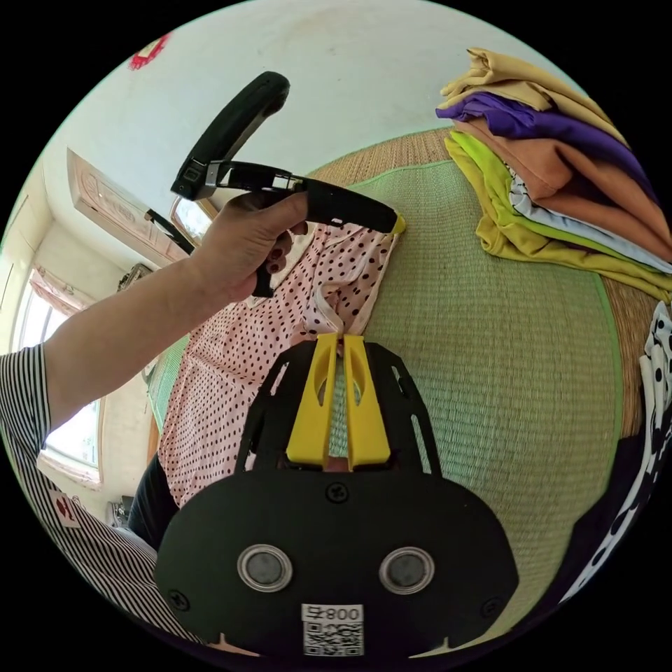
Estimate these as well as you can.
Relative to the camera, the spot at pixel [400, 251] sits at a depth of 0.186 metres.
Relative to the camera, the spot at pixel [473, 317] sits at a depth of 0.127 metres.
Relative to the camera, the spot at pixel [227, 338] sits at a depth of 0.317 metres.
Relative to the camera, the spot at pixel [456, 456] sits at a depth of 0.099 metres.
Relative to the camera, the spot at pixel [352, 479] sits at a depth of 0.047 metres.
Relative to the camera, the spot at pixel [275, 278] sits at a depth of 0.304 metres.
